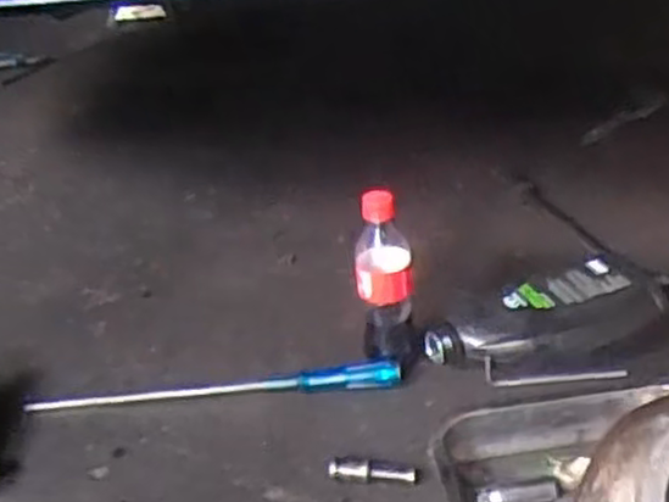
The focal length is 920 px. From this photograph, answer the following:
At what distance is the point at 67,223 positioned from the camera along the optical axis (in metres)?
1.33

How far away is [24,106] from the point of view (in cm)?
179.5

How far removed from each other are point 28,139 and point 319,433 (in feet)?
3.42

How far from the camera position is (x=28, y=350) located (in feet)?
3.58

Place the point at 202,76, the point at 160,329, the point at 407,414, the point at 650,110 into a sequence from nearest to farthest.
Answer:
the point at 407,414 < the point at 160,329 < the point at 650,110 < the point at 202,76

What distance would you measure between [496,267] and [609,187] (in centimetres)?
24.0

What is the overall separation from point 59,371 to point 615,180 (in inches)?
30.09

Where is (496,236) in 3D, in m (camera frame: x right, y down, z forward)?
(0.207, -0.018, 1.178)

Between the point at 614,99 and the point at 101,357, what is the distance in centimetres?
87.0

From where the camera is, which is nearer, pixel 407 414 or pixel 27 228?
pixel 407 414

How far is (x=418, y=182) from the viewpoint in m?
1.26

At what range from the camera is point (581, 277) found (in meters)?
0.95

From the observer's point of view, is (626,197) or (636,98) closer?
(626,197)

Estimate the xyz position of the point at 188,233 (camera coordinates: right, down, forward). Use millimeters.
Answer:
(-201, -24, 1267)

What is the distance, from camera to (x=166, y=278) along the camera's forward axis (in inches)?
45.99

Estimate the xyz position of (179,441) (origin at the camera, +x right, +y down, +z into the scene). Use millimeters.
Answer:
(-152, 187, 906)

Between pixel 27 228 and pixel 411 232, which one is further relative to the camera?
pixel 27 228

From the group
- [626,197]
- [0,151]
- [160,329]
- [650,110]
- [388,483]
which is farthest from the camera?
[0,151]

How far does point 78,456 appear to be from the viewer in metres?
0.90

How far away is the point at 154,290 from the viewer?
1159 mm

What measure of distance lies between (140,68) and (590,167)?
1.01m

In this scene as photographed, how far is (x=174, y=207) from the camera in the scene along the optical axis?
1.33 meters

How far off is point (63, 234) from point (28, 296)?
0.15 metres
